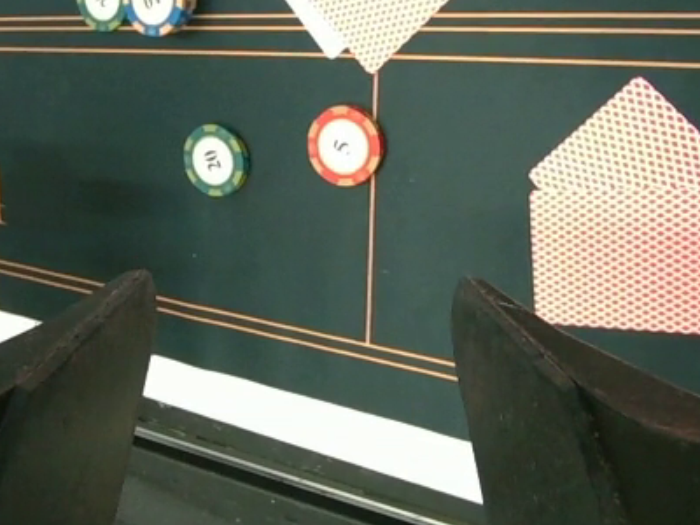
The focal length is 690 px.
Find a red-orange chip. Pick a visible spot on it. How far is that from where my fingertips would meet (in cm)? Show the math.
Where the fingertips would meet: at (302, 287), depth: about 14.9 cm
Red-orange chip: at (345, 137), depth: about 34.2 cm
Ahead = object depth - fingertip depth = 34.2 - 14.9 = 19.3 cm
Right of the fingertips: about 1.7 cm
Down from the fingertips: about -5.0 cm
Distance = sqrt(ahead^2 + right^2 + down^2) = sqrt(19.3^2 + 1.7^2 + (-5.0)^2) = 20.0 cm
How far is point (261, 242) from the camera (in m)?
0.386
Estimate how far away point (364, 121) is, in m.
0.335
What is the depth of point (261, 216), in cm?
38.2
